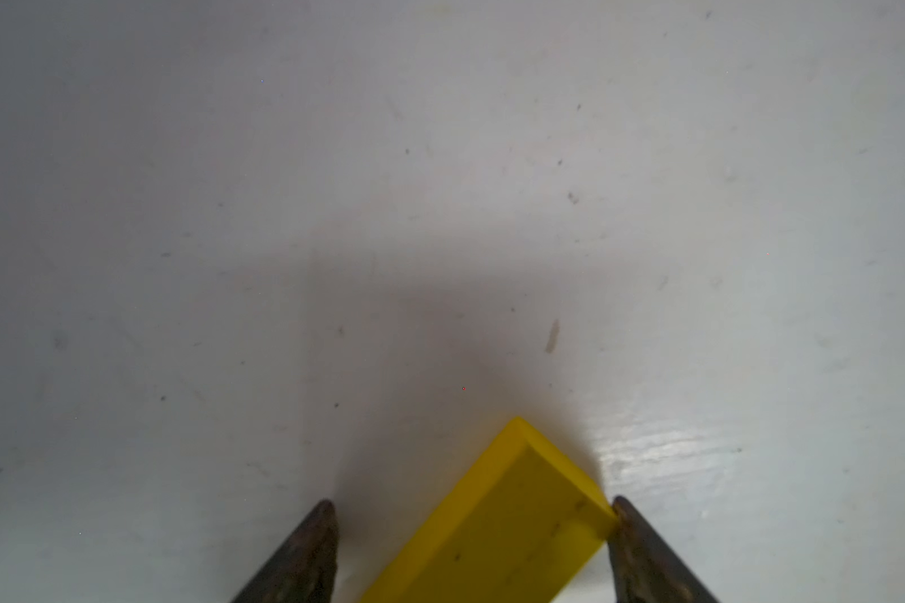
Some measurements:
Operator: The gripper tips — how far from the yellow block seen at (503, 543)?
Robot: 1.5 centimeters
